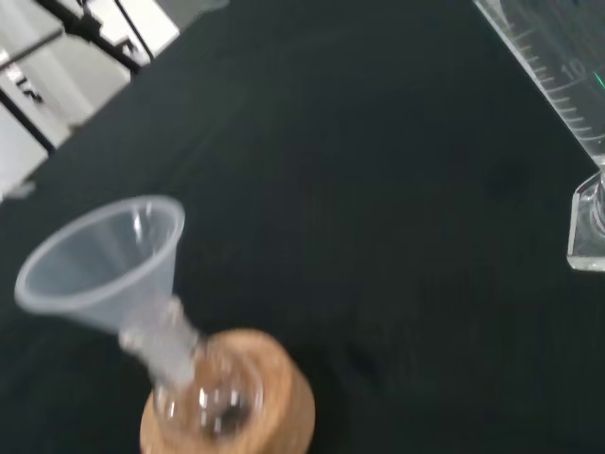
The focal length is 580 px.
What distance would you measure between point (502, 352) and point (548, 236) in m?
0.07

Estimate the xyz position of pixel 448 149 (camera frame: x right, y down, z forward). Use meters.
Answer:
(0.095, -0.052, 0.385)

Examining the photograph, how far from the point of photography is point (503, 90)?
409 millimetres

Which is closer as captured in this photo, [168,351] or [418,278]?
[168,351]

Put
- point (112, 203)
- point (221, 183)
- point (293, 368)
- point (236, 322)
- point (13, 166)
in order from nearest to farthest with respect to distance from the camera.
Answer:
point (293, 368) < point (236, 322) < point (221, 183) < point (112, 203) < point (13, 166)

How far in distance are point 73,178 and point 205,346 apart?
0.40m

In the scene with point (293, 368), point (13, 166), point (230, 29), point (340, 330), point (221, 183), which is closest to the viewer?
point (293, 368)

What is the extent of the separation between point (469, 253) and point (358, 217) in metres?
0.08

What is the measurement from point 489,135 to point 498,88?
0.05 meters

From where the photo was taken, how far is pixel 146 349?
22.8cm

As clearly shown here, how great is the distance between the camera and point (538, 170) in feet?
1.11

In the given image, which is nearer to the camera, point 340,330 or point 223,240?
point 340,330

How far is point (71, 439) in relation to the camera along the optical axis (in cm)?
32.8

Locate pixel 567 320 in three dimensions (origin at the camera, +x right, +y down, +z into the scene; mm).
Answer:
(118, 42, 263)

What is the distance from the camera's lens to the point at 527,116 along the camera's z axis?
37.8cm

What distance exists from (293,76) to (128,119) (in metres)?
0.20

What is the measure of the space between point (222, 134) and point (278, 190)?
0.13 metres

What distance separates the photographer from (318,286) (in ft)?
1.11

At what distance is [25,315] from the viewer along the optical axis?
438mm

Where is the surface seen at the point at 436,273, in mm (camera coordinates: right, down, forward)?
(71, 25, 312)

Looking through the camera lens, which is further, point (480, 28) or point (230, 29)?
point (230, 29)

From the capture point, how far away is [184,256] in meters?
0.41

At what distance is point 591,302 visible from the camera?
265mm
